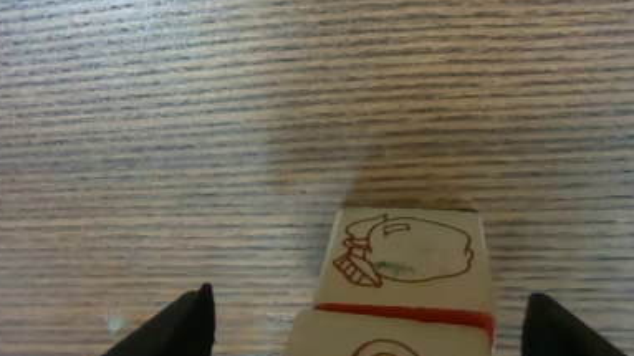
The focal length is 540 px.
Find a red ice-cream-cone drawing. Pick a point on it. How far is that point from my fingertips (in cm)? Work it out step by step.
Where the fingertips would meet: at (366, 318), depth ≈ 9.5 cm
Red ice-cream-cone drawing: at (403, 249), depth ≈ 9.8 cm
Forward = object depth - fingertip depth = 9.8 - 9.5 = 0.3 cm
Right of the fingertips ≈ 0.7 cm
Down from the fingertips ≈ -1.1 cm
Total distance = sqrt(forward^2 + right^2 + down^2) = sqrt(0.3^2 + 0.7^2 + (-1.1)^2) = 1.3 cm
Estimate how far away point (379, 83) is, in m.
0.103
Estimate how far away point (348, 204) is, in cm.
11.4
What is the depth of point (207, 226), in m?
0.119
